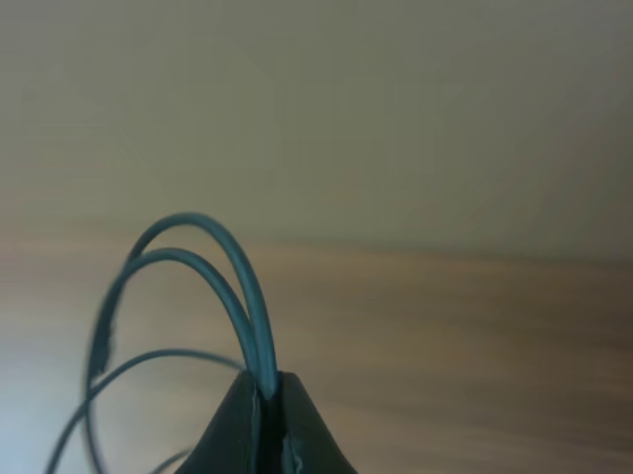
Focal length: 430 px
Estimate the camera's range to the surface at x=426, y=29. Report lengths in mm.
424 millimeters.
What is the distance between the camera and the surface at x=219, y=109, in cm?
49.1 centimeters, roughly.
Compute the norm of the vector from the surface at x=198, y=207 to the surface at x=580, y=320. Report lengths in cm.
~50.2 centimeters
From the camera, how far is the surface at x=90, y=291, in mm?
It's about 550 millimeters away.
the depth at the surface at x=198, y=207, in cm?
Looks like 59.1 centimeters.
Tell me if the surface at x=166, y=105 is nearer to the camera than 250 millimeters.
no
